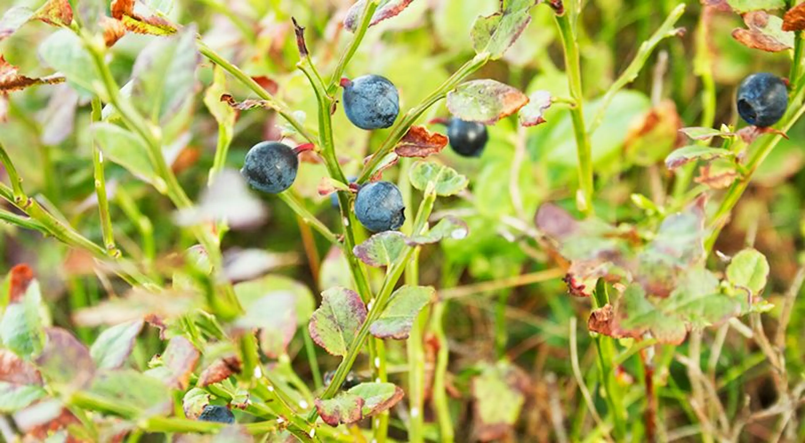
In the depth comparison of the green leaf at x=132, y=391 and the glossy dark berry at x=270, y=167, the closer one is the green leaf.
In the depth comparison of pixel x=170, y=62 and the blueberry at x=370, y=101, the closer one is pixel x=170, y=62.
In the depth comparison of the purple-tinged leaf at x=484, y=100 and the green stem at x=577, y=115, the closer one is the purple-tinged leaf.
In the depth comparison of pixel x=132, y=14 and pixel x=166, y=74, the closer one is pixel x=166, y=74.
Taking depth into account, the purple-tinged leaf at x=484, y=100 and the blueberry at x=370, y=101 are 1.6 cm apart.
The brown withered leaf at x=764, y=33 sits 18.1 cm from the camera.
